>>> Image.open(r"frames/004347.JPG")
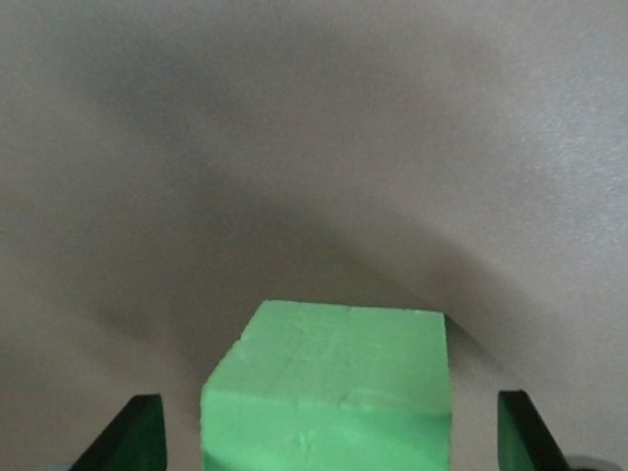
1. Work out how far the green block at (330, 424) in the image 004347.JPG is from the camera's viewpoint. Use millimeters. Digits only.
131
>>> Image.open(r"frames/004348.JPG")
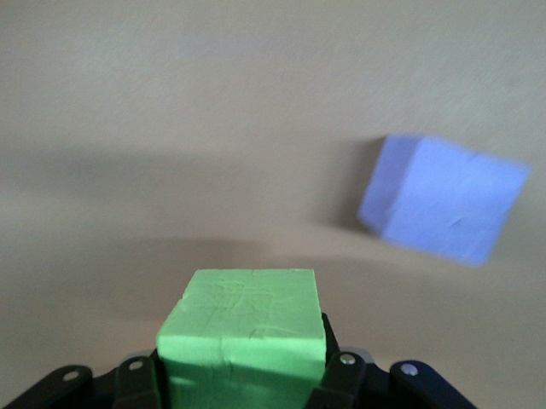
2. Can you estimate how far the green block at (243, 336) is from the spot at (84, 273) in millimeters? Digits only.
206
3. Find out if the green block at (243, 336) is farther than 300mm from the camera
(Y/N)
N.
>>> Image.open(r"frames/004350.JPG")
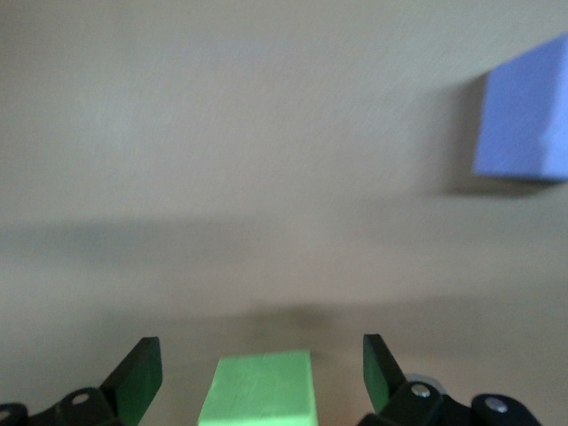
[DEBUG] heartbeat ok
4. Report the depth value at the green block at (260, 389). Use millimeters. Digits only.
162
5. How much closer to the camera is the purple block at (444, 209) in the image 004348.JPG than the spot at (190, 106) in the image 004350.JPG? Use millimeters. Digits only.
32
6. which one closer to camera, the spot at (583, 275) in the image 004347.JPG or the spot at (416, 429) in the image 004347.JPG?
spot at (416, 429) in the image 004347.JPG
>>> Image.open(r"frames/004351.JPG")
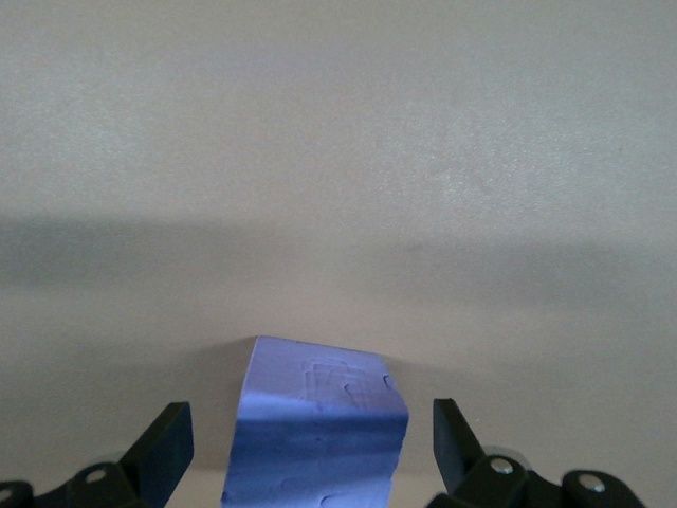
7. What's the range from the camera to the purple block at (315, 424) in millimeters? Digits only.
146
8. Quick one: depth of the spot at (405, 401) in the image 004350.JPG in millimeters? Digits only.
99
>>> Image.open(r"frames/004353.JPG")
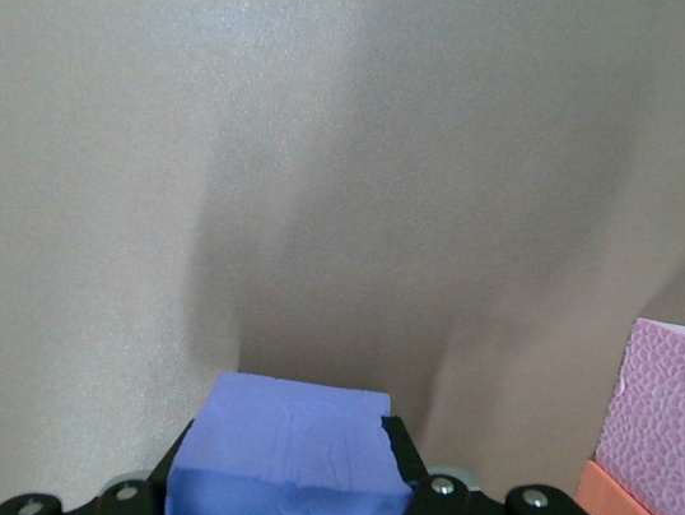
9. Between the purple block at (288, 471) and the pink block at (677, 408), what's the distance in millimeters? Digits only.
132
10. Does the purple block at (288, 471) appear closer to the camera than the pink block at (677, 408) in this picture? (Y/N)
Y.
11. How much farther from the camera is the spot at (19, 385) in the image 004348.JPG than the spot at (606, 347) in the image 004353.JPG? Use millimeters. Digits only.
91
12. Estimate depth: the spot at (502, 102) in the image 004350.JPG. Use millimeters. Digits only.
176
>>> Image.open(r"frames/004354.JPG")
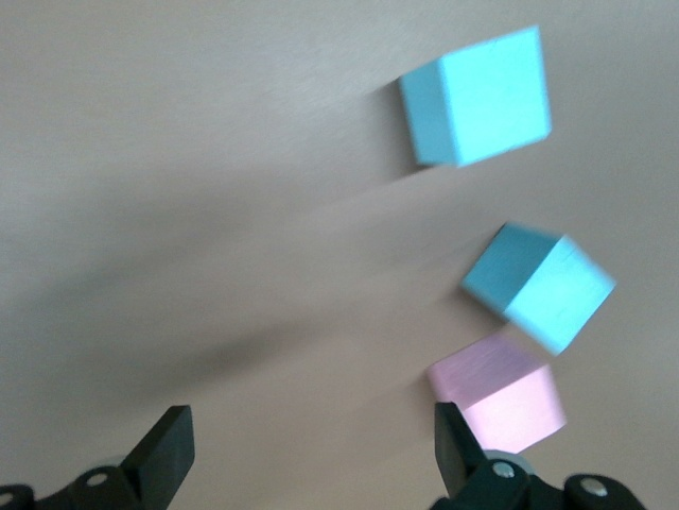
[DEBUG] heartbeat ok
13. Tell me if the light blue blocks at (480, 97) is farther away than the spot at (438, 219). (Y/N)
N.
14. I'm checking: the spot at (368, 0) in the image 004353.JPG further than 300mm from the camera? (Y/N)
N.
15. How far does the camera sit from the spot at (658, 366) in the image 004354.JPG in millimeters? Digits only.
386
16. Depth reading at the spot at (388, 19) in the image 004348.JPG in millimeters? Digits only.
211
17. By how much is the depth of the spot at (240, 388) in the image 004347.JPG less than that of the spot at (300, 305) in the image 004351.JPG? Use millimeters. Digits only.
61
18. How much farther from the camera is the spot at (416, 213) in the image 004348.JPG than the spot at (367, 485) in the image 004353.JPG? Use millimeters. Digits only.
57
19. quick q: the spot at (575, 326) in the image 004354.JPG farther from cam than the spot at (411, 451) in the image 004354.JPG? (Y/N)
N.
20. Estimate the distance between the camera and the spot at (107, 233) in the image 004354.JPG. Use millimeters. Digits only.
255
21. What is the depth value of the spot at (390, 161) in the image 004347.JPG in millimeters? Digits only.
173
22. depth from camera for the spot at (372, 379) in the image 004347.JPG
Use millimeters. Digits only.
140
